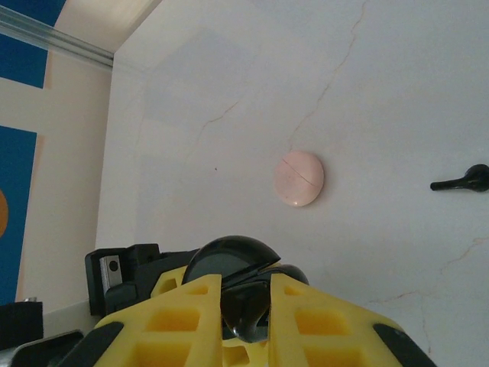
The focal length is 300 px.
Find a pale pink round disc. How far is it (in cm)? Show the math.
Position in the image: (299, 178)
Edges: (299, 151), (299, 206)
Apparent span = 206 - 151 = 55 px
True span ≈ 4.8 cm
Depth = focal length · true span / apparent span = 300 · 4.8 / 55 = 26.2 cm
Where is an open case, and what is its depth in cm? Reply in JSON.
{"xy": [229, 258], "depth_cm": 11.3}
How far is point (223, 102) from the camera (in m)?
0.38
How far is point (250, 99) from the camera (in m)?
0.34
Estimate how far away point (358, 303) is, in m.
0.22
